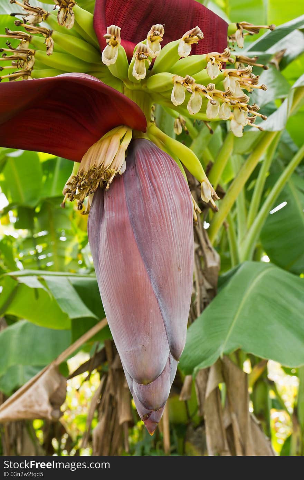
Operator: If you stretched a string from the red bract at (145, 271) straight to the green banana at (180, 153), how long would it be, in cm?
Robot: 12.6 cm
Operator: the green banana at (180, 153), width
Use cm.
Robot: 1.2 cm
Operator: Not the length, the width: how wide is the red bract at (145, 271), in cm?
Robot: 7.3 cm
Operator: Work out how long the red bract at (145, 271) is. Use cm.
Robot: 22.7 cm
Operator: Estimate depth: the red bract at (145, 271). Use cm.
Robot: 48.6 cm
